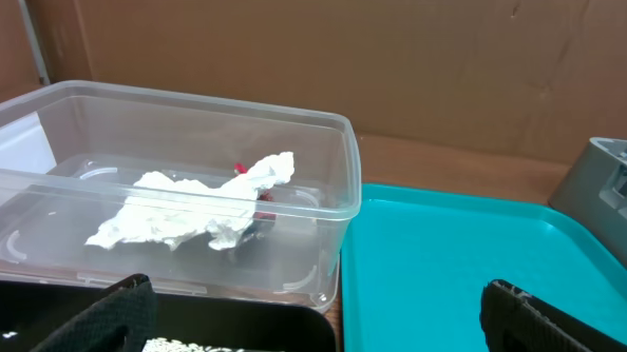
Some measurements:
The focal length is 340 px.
Between the point at <516, 306> and the napkin at <193, 208>, the object deeper in the scene is the napkin at <193, 208>.
The camera depth at the point at <238, 203> is 23 cm.
Measured from the camera, the closer of the point at <216, 102> and the point at <346, 46> is the point at <216, 102>.
Seen from the camera, the point at <396, 312> lies at a depth of 29 cm.
